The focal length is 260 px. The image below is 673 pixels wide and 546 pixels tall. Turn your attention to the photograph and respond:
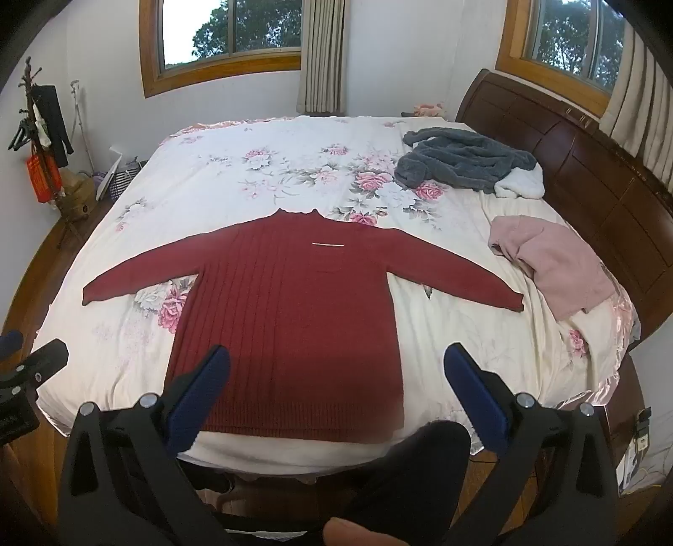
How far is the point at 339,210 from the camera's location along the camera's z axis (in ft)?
2.65

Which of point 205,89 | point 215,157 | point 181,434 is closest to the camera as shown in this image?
point 181,434

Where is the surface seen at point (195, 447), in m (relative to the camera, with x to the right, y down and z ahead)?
(-0.273, 0.329, 0.361)

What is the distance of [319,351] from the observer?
0.49 m

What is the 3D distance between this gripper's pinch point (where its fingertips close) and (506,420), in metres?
0.09

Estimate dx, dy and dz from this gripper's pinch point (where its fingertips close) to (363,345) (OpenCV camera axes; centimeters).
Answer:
(5.1, 10.1, 37.8)

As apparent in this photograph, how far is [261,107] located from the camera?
1.75 meters

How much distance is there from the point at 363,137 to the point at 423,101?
45.27 inches

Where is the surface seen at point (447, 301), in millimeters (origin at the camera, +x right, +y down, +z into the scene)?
(264, 61, 581)

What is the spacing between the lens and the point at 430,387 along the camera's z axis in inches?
17.95

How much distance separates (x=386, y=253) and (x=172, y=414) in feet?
2.10

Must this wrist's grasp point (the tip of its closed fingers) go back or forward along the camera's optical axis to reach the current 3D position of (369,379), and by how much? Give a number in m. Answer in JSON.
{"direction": "forward", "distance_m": 0.333}

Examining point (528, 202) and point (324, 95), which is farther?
point (324, 95)

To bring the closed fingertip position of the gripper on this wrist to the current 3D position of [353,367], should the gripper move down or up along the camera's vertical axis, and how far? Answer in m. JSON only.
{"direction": "down", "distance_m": 0.139}

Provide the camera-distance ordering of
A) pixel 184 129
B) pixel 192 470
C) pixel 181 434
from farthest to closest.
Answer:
1. pixel 184 129
2. pixel 192 470
3. pixel 181 434

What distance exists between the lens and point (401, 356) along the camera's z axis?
19.46 inches

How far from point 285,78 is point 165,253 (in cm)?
180.0

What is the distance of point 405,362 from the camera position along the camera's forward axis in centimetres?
48.7

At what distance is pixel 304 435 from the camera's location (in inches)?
15.35

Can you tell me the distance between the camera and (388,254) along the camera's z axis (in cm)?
66.4

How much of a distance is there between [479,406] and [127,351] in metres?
0.66

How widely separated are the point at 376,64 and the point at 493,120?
104.5cm

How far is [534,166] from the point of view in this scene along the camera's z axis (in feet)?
2.85

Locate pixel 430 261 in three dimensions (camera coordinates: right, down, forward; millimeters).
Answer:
(247, -41, 653)

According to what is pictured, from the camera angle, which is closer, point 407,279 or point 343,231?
point 407,279

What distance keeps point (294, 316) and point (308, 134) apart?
1.09m

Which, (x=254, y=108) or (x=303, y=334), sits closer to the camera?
(x=303, y=334)
